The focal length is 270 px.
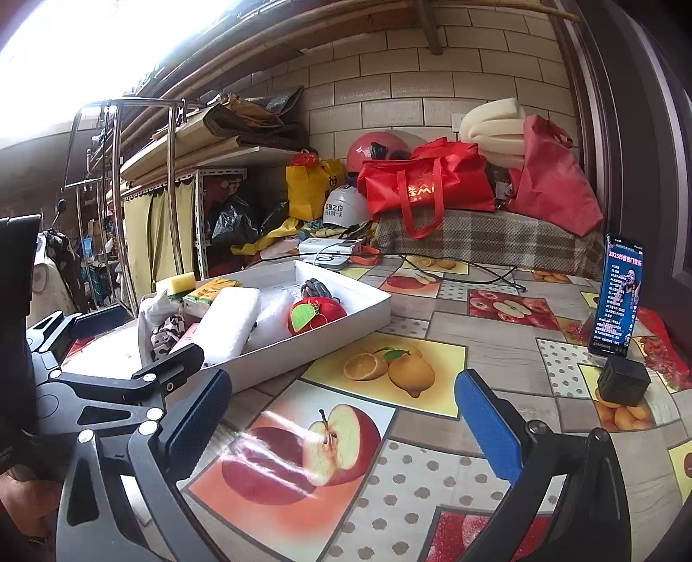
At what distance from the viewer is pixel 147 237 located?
1230 mm

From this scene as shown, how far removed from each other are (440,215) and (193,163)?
96.0 centimetres

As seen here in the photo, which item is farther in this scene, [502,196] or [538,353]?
[502,196]

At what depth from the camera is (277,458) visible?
0.167 m

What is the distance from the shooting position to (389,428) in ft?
0.636

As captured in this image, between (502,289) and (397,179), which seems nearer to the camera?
(502,289)

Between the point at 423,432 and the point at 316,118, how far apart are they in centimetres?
132.2

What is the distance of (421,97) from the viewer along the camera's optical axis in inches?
33.83

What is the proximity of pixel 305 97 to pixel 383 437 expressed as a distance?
4.632 ft

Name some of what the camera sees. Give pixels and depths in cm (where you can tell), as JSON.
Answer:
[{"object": "tray", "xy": [303, 350], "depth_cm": 26.6}, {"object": "cable", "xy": [459, 280]}, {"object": "apple", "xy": [316, 316], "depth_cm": 28.2}, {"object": "black cube", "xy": [623, 381]}, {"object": "phone", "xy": [616, 294]}]

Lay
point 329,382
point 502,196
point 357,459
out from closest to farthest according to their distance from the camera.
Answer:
1. point 357,459
2. point 329,382
3. point 502,196

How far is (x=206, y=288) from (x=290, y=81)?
4.367 feet

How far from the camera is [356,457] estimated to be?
0.556ft

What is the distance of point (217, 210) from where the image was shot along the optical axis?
3.477 feet

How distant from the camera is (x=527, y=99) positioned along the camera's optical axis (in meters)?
0.661

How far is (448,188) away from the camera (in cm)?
64.1

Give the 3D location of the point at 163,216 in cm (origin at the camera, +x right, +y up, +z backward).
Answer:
(-94.9, 40.5, -113.4)

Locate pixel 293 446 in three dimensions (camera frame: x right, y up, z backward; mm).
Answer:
(-38, -118, -178)
